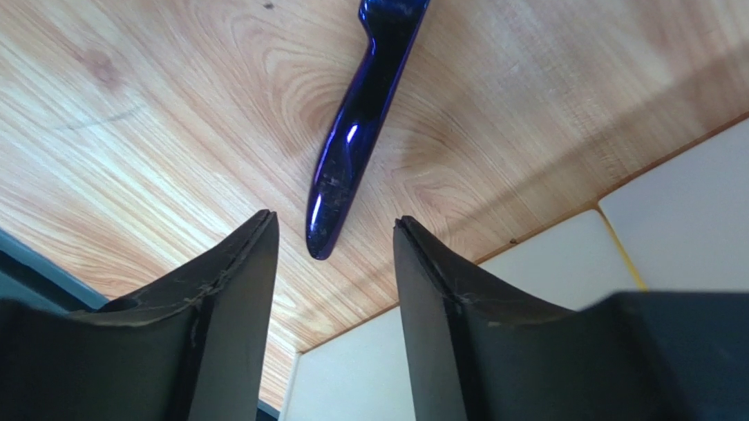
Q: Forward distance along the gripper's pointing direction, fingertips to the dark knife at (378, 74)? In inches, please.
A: Close to 1.3 inches.
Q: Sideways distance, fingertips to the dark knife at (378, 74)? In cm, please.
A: 1.5 centimeters to the right to line up with the dark knife at (378, 74).
